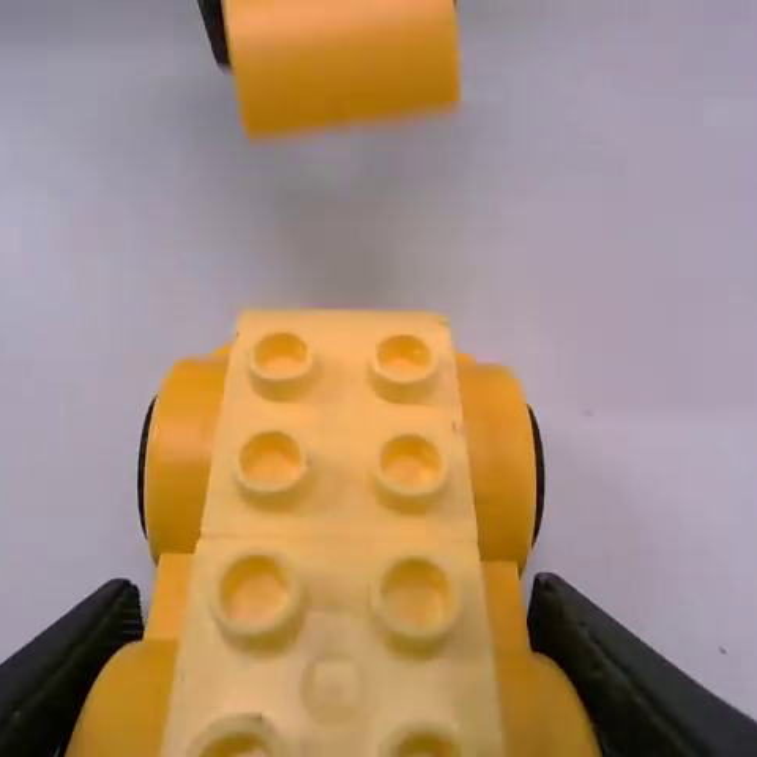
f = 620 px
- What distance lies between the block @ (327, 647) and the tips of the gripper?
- 3.1 centimetres
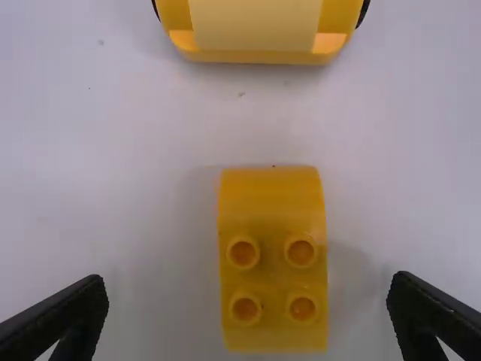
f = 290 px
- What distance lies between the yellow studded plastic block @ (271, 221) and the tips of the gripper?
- 2.7 centimetres
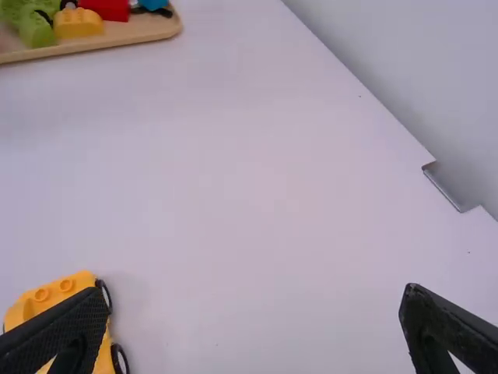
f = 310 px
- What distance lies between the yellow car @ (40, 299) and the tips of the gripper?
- 18.8 centimetres
